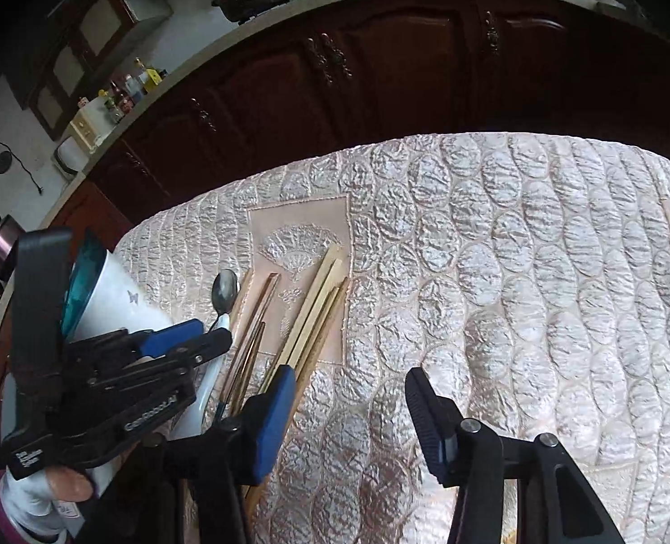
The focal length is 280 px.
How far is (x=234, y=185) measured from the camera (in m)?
0.368

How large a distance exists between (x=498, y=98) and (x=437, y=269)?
0.786 meters

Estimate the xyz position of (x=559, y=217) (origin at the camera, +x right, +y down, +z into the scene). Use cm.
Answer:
(22.4, -6.2, 20.8)

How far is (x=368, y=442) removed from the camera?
6.98 inches

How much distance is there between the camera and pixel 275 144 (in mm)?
896

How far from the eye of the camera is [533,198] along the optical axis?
223 mm

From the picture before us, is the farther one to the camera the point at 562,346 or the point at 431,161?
the point at 431,161

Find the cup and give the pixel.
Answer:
[118, 292]

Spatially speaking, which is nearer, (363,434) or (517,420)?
(517,420)

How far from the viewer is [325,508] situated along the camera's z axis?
154 mm

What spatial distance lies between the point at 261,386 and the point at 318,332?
2.95 inches

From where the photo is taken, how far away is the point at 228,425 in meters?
0.085

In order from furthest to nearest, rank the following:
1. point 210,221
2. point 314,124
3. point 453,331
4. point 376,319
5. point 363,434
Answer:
1. point 314,124
2. point 210,221
3. point 376,319
4. point 453,331
5. point 363,434

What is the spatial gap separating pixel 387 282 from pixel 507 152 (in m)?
0.199

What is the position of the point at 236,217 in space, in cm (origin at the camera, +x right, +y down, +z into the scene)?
(-13.7, -7.8, 36.4)

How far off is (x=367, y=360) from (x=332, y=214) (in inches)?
6.76

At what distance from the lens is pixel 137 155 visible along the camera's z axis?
0.887 m

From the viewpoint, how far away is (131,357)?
0.452ft

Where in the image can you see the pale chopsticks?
[312,313]
